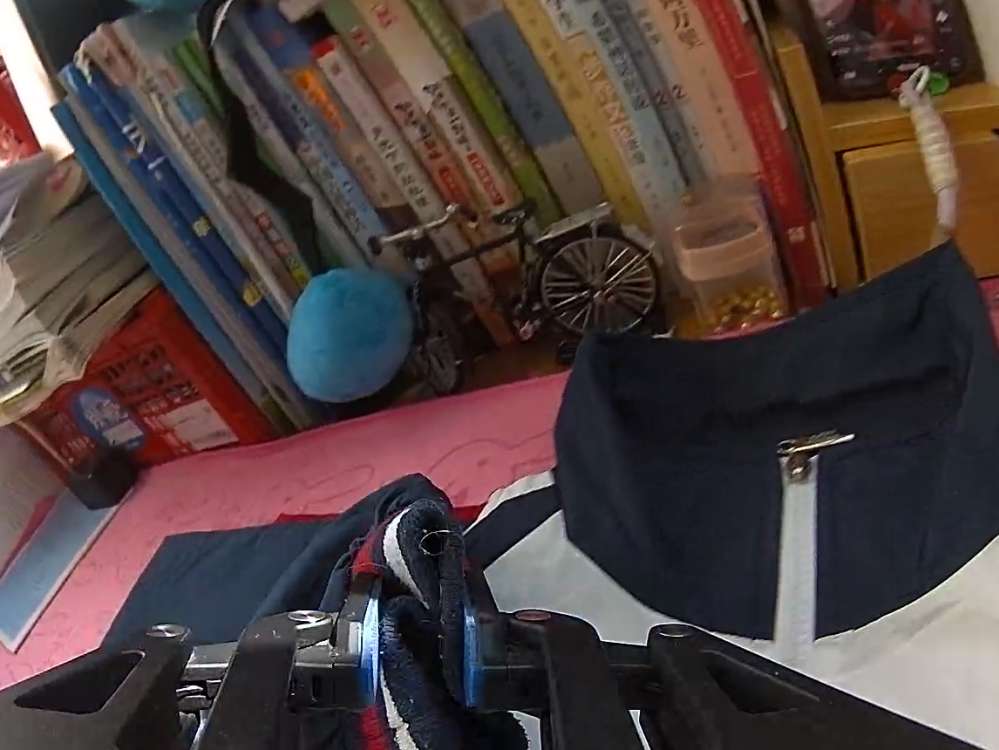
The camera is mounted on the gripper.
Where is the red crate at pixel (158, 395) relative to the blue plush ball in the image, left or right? left
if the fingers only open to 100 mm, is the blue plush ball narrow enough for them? Yep
